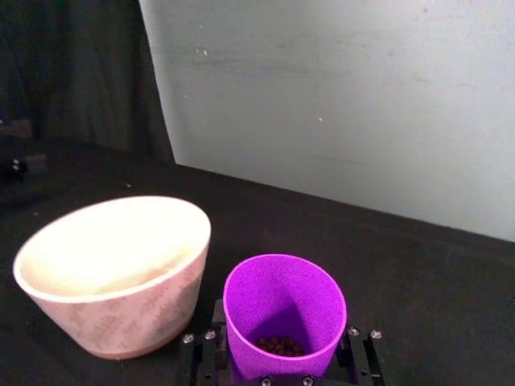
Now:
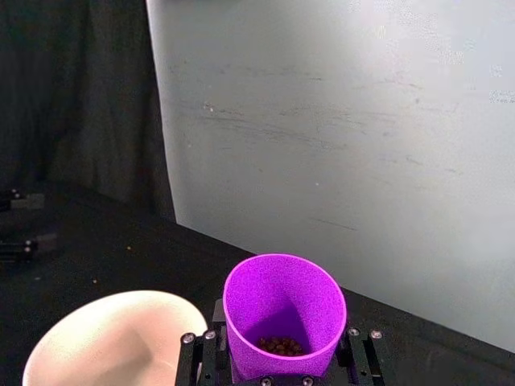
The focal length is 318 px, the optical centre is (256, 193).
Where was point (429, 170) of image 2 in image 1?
[440, 88]
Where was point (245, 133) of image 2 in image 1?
[242, 74]
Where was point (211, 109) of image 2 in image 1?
[204, 52]
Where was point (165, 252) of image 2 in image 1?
[166, 186]
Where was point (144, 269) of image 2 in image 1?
hidden
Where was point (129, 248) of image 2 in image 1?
[127, 185]
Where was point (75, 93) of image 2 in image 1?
[60, 44]
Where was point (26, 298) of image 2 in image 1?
[25, 232]
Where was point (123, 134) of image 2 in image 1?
[115, 87]
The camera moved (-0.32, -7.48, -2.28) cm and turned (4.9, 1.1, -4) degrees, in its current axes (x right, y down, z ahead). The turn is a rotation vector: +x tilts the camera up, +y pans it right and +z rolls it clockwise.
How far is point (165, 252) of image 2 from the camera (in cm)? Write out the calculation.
In image 1: (166, 186)
Lens distortion: small
With the camera's turn undone = (166, 186) rotated by (-4.9, -1.1, 4) degrees = (159, 207)
Disparity in y = 207 - 252 = -45 px
Pixels from centre = 207 - 193 = 14 px
Depth = (focal length * move down - pixels from centre * move ahead) / disparity = (318 * (-7.48) - 14 * (-2.28)) / (-45) = (-2378.64 - (-31.92)) / (-45) = -2346.72 / (-45) = 52.1 cm
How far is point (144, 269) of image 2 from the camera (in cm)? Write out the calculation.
In image 1: hidden, so can't triangulate
Estimated depth ≈ 47.4 cm
